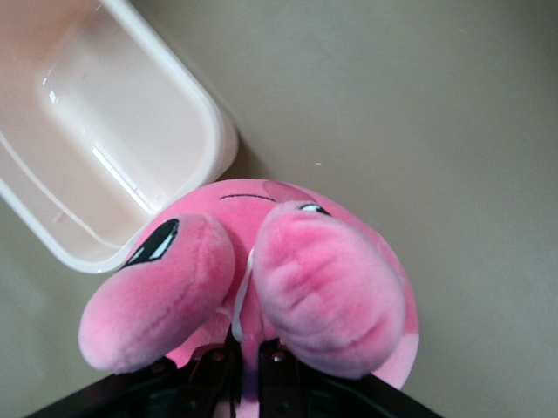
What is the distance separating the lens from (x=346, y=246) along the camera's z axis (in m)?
0.105

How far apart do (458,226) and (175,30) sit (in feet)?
1.441

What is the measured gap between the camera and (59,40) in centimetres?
45.9

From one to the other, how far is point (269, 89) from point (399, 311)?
380mm

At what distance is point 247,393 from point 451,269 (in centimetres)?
37.5

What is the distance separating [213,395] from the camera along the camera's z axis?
0.092m

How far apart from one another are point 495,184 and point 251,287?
0.385 m

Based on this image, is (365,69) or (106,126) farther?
(106,126)

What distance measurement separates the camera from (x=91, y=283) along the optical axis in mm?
526

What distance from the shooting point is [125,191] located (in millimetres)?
475

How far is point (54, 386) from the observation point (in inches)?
22.54

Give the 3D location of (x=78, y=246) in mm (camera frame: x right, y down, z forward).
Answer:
(-232, 41, 382)

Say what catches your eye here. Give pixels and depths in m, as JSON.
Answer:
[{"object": "toy", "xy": [323, 287], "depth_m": 0.098}, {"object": "box", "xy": [105, 131], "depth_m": 0.474}]

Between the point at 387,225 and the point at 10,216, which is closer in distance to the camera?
the point at 387,225

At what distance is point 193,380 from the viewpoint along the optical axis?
10.4 centimetres

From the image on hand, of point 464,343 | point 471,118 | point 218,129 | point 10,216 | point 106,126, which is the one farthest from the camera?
point 10,216

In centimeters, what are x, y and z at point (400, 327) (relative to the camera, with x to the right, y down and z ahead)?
(3.5, 3.4, 9.7)

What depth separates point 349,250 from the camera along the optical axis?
104mm
